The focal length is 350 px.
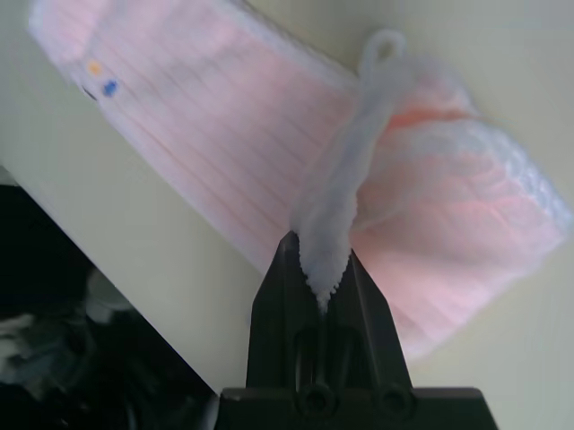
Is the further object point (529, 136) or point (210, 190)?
point (210, 190)

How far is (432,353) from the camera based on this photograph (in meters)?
0.188

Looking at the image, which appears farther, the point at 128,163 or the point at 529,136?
the point at 128,163

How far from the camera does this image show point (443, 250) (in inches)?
6.36

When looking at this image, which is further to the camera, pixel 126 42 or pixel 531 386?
pixel 126 42

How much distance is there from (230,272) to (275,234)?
48 mm

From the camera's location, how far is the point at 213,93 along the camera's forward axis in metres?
0.227

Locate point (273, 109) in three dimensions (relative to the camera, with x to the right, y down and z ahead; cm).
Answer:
(-0.6, -6.3, 21.3)

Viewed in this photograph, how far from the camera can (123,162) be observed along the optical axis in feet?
0.893

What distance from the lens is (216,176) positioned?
23.2 cm

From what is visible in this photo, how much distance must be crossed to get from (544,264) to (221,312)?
0.194m

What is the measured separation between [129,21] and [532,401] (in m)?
0.329

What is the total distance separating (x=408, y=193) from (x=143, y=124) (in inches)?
7.49

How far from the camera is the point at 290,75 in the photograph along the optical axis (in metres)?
0.208

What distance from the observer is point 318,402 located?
0.063 meters

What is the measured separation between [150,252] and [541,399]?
25.7cm

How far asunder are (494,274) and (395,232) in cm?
5.1

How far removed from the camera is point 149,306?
0.278 metres

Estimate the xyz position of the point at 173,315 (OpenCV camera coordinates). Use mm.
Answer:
(-83, 77, 269)

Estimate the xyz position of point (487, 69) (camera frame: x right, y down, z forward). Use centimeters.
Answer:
(9.6, -6.8, 16.4)

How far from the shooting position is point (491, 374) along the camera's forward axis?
0.181 metres
